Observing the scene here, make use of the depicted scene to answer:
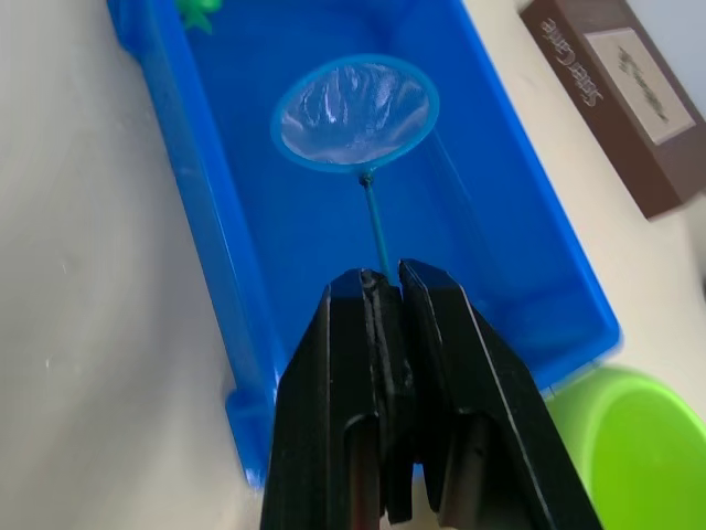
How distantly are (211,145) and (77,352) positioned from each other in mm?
100

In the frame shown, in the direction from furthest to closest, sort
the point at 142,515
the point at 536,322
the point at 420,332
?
the point at 536,322 > the point at 142,515 > the point at 420,332

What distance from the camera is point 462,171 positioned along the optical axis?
0.902ft

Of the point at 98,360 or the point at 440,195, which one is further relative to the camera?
the point at 440,195

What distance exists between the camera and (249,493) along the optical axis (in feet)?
0.59

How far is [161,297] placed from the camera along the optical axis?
0.20 metres

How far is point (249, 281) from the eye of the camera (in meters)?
0.15

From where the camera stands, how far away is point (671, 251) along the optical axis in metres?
0.47

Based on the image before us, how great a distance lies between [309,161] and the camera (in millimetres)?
185

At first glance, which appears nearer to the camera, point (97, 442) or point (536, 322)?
point (97, 442)

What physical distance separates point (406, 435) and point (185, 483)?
0.481ft

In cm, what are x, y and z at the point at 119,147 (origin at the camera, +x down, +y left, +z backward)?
(-5.8, 11.9, -21.7)

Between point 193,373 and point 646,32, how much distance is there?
66.6 cm

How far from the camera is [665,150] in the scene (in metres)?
0.45

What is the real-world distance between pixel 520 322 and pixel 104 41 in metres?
0.29

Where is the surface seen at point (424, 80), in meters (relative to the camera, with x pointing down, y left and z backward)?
(-0.080, -0.031, -0.190)

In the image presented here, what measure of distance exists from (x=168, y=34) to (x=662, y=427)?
0.29 meters

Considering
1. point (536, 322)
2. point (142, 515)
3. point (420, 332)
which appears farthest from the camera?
point (536, 322)

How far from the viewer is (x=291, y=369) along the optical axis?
0.06 metres

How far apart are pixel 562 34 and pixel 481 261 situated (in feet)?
1.11

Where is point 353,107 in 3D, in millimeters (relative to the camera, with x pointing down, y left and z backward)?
(-68, 0, -190)

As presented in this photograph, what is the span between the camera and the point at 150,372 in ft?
0.60
